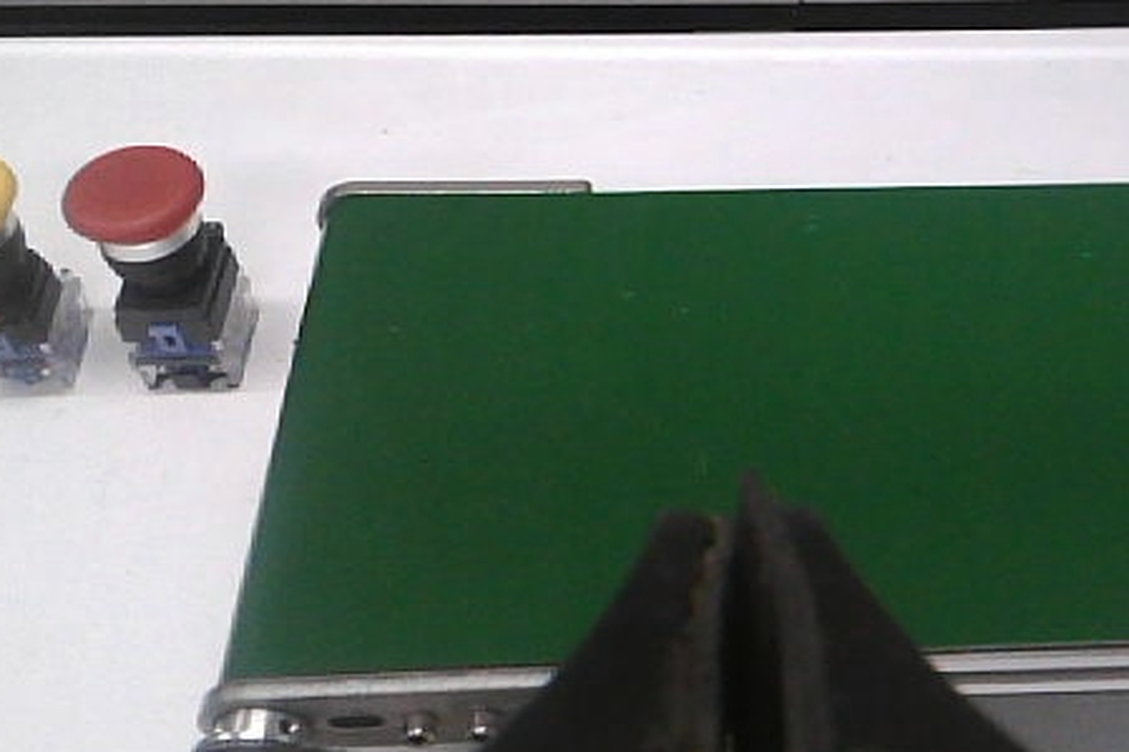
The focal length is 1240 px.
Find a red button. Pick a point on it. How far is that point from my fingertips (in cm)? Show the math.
Where the fingertips would meet: pixel (727, 663), depth ≈ 11.6 cm
Red button: pixel (139, 192), depth ≈ 35.3 cm
Ahead = object depth - fingertip depth = 35.3 - 11.6 = 23.7 cm
Right of the fingertips ≈ -16.7 cm
Down from the fingertips ≈ -6.7 cm
Total distance = sqrt(ahead^2 + right^2 + down^2) = sqrt(23.7^2 + (-16.7)^2 + (-6.7)^2) = 29.8 cm
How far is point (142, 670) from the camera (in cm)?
33.7
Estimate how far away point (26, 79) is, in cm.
49.4
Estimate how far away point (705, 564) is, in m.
0.098
